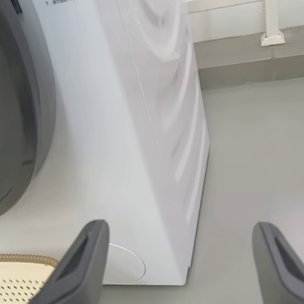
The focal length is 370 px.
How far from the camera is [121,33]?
14.50 inches

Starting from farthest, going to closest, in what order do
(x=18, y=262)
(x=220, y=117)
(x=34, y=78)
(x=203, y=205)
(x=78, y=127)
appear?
(x=220, y=117) → (x=203, y=205) → (x=18, y=262) → (x=78, y=127) → (x=34, y=78)

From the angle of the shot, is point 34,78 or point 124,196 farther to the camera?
point 124,196

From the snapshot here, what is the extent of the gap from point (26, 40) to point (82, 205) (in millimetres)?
225

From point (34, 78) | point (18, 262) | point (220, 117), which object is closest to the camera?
point (34, 78)

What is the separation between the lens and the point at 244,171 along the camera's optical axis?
2.503 ft

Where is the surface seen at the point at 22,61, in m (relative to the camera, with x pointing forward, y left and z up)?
(0.320, 0.111, 0.078)

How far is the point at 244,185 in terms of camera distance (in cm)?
72.7

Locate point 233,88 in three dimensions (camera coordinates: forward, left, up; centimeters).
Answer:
(110.4, -25.2, 19.3)

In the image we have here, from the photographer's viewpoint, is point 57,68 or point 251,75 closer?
point 57,68

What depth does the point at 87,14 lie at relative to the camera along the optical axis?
12.87 inches

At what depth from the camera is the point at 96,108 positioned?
380 millimetres

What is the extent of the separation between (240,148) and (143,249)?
42.2 centimetres

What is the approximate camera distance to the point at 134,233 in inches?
19.08

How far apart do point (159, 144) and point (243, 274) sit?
0.256 meters

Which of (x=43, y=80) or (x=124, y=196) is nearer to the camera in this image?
(x=43, y=80)

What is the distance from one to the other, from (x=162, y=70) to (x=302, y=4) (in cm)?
81.8

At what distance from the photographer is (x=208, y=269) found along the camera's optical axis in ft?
1.888

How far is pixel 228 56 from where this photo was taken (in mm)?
1078

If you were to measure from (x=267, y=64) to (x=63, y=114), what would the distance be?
805 mm

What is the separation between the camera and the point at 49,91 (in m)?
0.361

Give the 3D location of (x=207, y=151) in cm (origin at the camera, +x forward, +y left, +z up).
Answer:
(79.4, -12.5, 0.0)

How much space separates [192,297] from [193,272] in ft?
0.155
